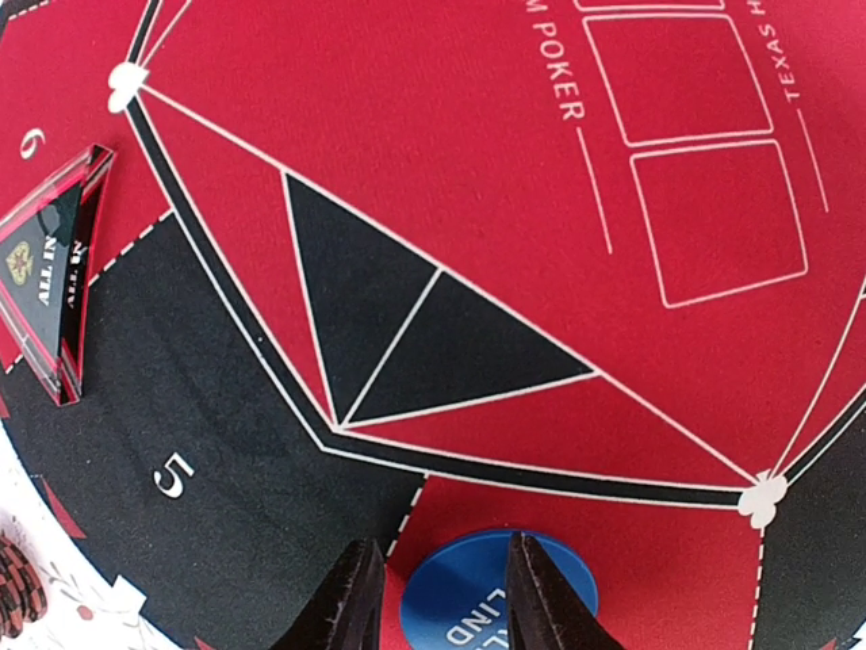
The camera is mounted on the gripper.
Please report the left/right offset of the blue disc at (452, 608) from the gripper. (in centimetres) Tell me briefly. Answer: Estimate: 0.3 cm to the right.
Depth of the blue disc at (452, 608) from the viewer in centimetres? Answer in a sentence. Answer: The depth is 9.7 cm.
